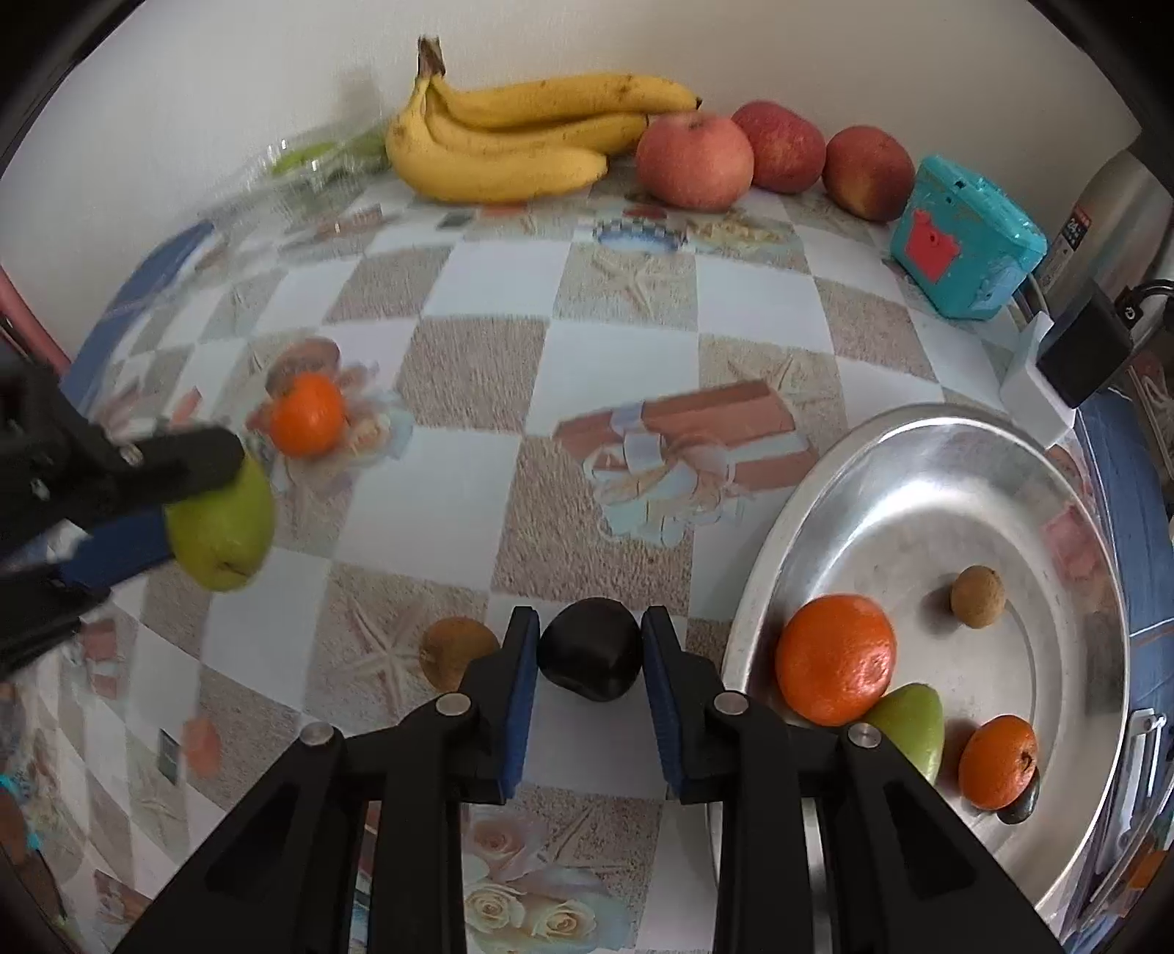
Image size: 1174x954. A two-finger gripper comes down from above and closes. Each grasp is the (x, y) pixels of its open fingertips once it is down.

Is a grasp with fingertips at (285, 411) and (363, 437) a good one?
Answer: Yes

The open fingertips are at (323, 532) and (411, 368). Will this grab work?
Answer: No

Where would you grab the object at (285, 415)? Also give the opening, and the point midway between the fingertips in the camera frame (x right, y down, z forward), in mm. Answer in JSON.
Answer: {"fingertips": [[274, 478], [362, 381]], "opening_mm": 59, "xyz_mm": [-116, -33, 169]}

